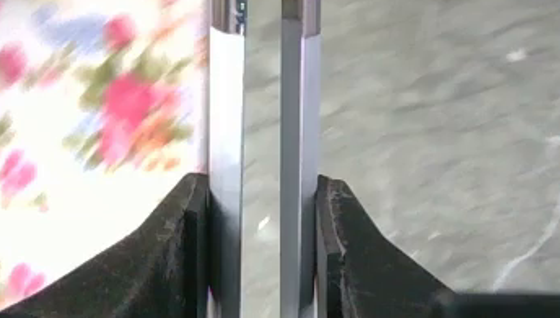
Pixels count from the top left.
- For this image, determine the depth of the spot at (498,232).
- 32 cm
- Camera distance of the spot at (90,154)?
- 33 cm
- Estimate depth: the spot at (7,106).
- 33 cm
